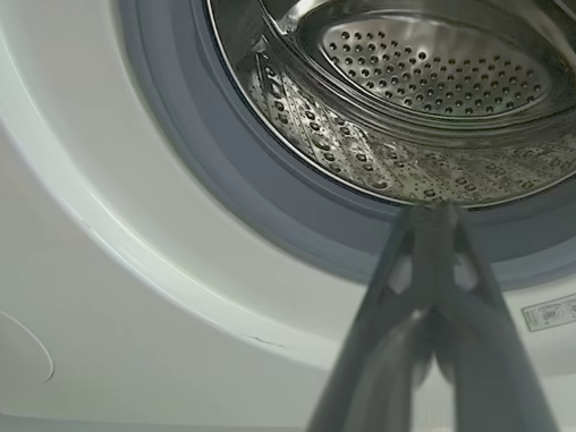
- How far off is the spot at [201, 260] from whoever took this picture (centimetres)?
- Around 42.7cm.
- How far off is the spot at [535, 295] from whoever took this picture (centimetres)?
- Around 36.0cm.
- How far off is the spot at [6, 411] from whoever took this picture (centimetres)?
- Around 59.6cm.
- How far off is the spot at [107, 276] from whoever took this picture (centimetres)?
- Around 43.2cm.
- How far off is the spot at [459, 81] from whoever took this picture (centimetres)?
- Around 69.3cm.
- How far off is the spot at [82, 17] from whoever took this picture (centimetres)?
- Around 33.9cm.
